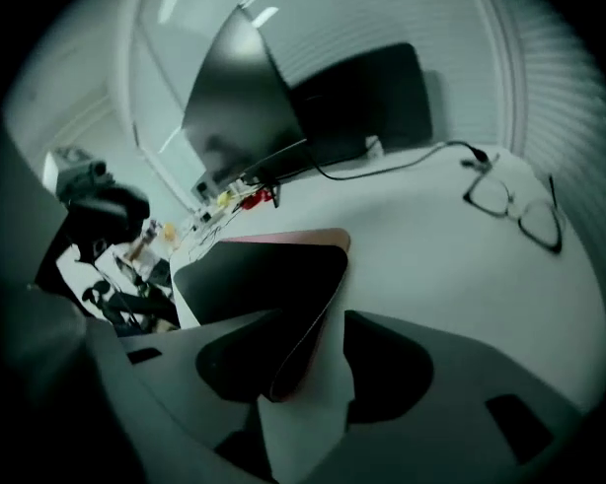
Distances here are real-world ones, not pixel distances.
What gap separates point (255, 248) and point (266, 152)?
252 mm

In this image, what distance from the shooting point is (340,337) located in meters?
0.12

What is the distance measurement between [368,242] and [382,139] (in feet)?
1.02

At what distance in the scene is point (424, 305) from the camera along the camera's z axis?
10.1 cm

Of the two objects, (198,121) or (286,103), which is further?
(198,121)

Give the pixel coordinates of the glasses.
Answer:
(520,212)

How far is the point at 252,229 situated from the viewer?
39.2 centimetres

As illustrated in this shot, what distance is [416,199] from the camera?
186 millimetres

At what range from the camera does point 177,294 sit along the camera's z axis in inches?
14.34

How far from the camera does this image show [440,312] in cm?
8.9

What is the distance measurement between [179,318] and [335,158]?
0.61 m

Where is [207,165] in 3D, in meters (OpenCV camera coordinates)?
(-0.445, -0.354, 0.582)

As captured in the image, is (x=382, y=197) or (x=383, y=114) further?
(x=383, y=114)

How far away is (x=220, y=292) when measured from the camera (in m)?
0.23

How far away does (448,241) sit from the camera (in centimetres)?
12.3

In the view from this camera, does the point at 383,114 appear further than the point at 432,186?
Yes

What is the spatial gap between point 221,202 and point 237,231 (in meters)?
0.37

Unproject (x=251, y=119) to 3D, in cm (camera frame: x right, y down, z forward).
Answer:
(-12.8, -29.5, 29.0)
